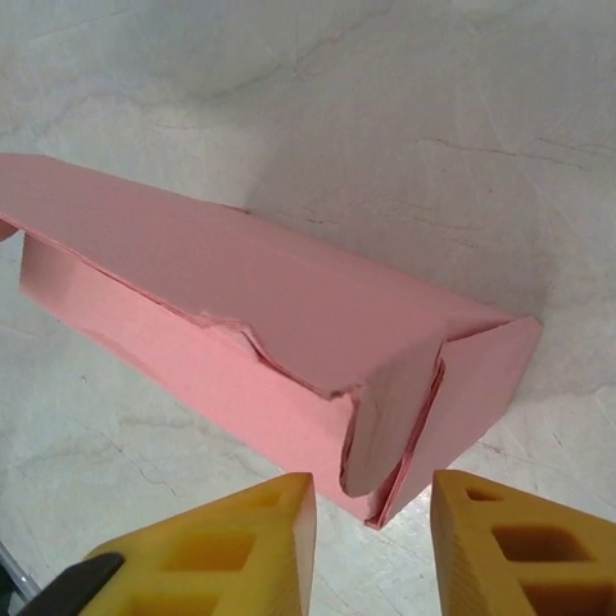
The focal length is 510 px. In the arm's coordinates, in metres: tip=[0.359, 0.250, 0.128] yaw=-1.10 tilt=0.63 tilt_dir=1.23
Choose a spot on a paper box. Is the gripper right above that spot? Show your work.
Paper box: at (357, 372)
Going straight down, the gripper lands at: (406, 472)
Error right in the image ~ 0.004 m
Error up in the image ~ 0.025 m
Image right, in the arm's axes = (cos(yaw), sin(yaw)) = (cos(-1.10), sin(-1.10)) = (0.454, -0.891)
Image up, in the arm's axes = (-sin(yaw), cos(yaw)) = (0.891, 0.454)
Move = error right * image right + error up * image up = 0.004 * (0.454, -0.891) + 0.025 * (0.891, 0.454) = (0.024, 0.008) m
Target = tip + move = (0.359, 0.250) + (0.024, 0.008) = (0.383, 0.258) m
Distance to move = sqrt(0.024**2 + 0.008**2) = 0.025 m
Lined up (within 0.02 m)? 0.025 >= 0.02, so no
